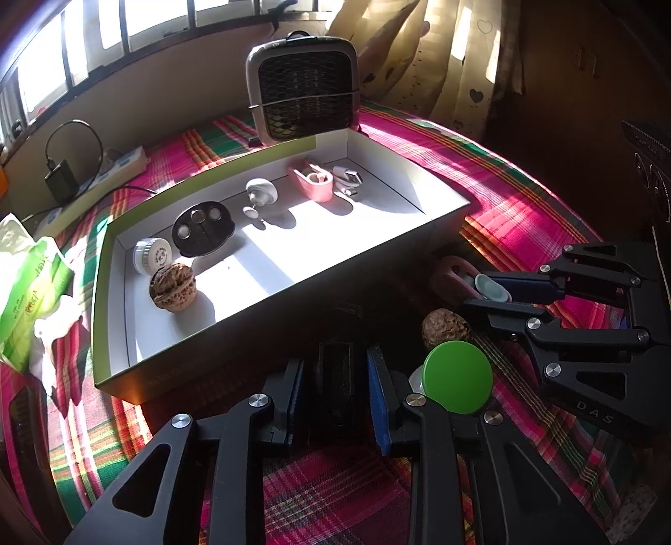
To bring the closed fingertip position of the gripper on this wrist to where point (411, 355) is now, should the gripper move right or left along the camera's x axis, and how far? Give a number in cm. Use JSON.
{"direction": "right", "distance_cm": 4.0}

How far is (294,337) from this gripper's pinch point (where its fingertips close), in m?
0.023

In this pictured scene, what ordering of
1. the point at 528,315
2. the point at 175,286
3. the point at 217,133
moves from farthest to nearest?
the point at 217,133
the point at 175,286
the point at 528,315

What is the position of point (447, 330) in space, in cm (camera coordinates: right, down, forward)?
(5.2, 2.1, 11.0)

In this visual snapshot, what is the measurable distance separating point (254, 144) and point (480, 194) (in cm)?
27.0

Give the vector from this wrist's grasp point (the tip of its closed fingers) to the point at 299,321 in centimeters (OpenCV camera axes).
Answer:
(-1.8, -1.5, 0.4)

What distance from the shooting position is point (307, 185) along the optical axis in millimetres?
193

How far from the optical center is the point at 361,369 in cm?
10.7

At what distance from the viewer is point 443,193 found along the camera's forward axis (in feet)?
0.541

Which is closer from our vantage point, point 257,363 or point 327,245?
point 257,363

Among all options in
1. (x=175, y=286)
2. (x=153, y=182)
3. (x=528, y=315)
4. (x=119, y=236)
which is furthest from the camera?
(x=153, y=182)

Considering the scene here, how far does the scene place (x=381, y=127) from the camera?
319 mm

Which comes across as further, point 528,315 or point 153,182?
point 153,182

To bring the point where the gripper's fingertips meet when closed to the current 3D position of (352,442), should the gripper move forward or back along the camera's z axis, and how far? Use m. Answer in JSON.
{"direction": "back", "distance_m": 0.029}

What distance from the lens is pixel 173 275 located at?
12.7cm

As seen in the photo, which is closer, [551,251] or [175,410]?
[175,410]

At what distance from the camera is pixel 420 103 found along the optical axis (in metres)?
0.562

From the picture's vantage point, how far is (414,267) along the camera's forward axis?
16.2 cm

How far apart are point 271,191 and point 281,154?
50mm

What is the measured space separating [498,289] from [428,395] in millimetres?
79

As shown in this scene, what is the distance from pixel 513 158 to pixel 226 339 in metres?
1.045

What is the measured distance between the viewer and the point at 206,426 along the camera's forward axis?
67mm

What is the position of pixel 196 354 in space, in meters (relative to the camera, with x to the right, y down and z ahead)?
(-0.064, 0.032, 0.104)

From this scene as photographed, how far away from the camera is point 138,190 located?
0.803ft

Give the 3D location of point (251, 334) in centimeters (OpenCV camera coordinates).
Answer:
(-4.0, 2.4, 11.8)

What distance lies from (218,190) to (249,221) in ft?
0.158
